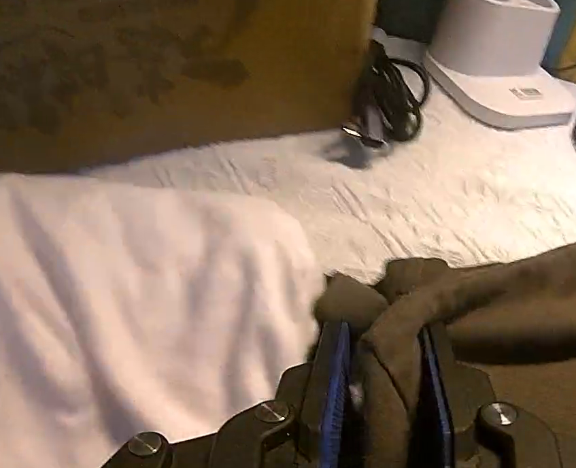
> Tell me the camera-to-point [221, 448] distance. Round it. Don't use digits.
three inches
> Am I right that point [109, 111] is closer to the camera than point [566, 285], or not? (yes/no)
no
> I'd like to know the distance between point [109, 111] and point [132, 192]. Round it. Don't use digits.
three inches
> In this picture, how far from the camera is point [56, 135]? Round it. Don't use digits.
seven inches
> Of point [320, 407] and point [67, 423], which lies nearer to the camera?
point [320, 407]
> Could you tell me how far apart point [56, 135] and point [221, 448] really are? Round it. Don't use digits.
seven inches
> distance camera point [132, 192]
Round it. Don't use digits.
six inches
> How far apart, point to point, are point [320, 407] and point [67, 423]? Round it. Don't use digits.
three inches
